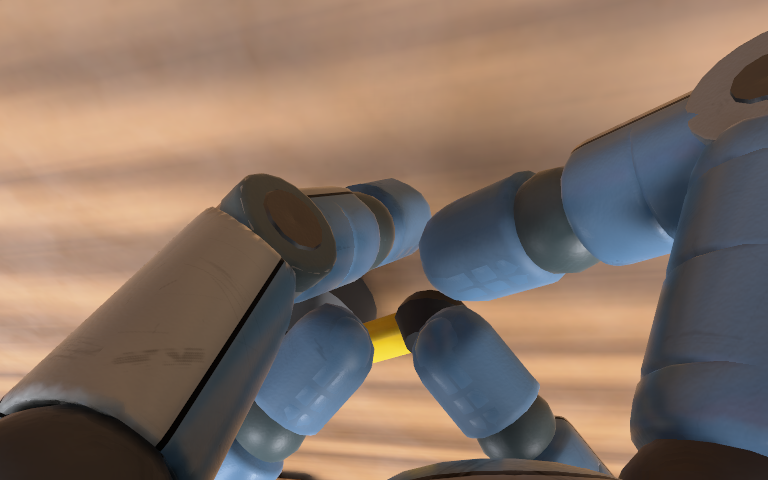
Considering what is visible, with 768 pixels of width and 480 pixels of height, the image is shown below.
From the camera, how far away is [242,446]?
0.425ft

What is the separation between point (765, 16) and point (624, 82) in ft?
0.116

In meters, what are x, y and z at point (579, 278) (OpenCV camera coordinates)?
(0.077, 0.015, 0.223)

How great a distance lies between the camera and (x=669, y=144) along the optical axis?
0.078 metres

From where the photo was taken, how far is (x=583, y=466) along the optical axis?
12.8 cm

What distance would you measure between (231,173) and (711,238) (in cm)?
18.7

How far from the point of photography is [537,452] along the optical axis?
128 mm

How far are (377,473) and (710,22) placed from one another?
1.133 feet

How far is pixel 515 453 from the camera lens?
12.7 cm

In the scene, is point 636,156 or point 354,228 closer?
point 636,156

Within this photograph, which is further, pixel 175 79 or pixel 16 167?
pixel 16 167

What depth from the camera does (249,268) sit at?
0.079 m

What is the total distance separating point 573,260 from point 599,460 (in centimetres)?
6.8

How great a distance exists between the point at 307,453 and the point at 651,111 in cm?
36.7

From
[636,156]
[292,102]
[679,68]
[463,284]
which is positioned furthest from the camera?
[292,102]

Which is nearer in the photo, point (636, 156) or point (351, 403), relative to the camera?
point (636, 156)

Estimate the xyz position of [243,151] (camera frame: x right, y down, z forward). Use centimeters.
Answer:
(-5.2, -3.3, 21.2)

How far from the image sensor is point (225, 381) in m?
0.065

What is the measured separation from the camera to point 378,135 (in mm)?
194

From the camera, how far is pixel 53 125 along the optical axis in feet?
0.729

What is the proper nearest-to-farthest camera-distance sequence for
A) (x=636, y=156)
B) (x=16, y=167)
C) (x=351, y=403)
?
1. (x=636, y=156)
2. (x=16, y=167)
3. (x=351, y=403)

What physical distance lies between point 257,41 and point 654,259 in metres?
0.158

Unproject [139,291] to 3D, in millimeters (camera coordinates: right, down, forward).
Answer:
(-30, 6, 69)
